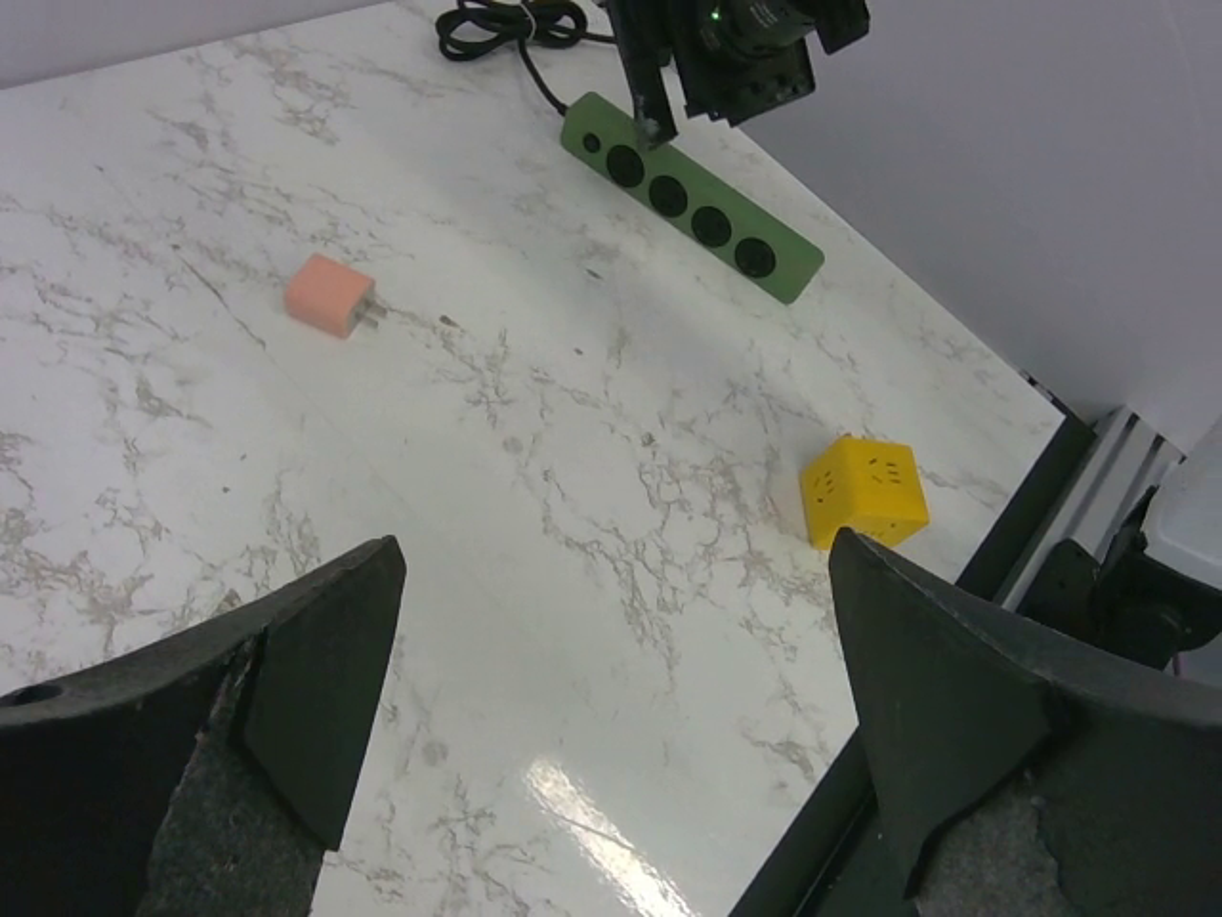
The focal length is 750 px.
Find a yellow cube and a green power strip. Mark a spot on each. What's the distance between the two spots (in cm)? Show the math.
Yellow cube: at (863, 486), depth ≈ 48.6 cm
Green power strip: at (663, 180), depth ≈ 62.1 cm
Gap in the image plane ≈ 27.8 cm
Depth gap = 62.1 - 48.6 = 13.5 cm
Total distance = √(gap in the image plane² + depth gap²) = √(27.8² + 13.5²) = 30.9 cm
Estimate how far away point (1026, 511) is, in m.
0.614
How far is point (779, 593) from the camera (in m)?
0.499
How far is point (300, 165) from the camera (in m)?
0.555
